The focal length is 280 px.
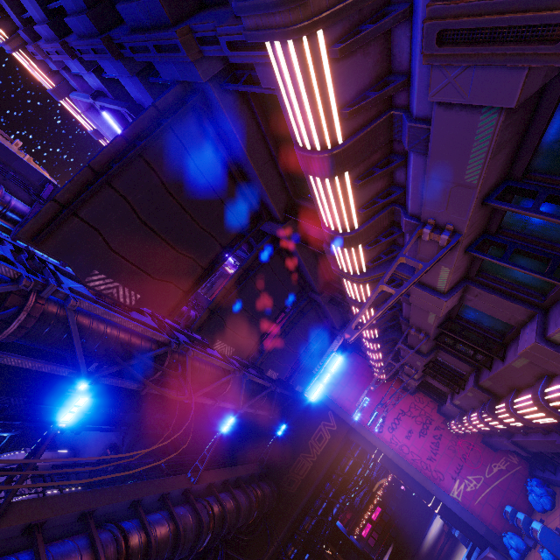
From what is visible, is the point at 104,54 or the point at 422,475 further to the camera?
the point at 422,475

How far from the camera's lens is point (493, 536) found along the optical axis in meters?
14.0

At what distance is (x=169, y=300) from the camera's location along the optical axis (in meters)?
7.72

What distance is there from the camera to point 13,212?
27.4 ft

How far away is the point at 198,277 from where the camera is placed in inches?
321

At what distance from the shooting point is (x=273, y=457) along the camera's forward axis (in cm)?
2103

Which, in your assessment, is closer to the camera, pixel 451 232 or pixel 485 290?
pixel 451 232

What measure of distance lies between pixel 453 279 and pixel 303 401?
19.4m

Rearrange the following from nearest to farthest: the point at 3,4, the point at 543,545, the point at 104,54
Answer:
the point at 104,54 < the point at 3,4 < the point at 543,545

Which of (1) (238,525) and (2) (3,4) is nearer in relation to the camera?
(2) (3,4)

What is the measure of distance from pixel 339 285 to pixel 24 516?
461 inches

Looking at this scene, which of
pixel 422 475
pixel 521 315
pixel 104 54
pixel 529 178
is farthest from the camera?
pixel 422 475

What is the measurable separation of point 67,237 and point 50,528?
853 centimetres

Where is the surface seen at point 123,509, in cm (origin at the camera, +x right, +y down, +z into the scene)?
(-557, 819, 998)

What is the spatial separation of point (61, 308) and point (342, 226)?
767 cm

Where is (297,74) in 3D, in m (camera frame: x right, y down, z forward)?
(0.19, -2.23, 3.05)

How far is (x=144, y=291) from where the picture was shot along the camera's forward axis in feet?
23.1

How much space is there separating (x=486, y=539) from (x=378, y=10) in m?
21.4

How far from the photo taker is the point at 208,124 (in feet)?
19.7

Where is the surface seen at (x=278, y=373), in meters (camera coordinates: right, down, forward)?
(-0.07, 5.03, 15.12)

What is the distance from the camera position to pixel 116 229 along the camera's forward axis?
595 cm

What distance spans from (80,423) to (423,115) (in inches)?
915

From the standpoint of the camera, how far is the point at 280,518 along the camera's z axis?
62.1 ft
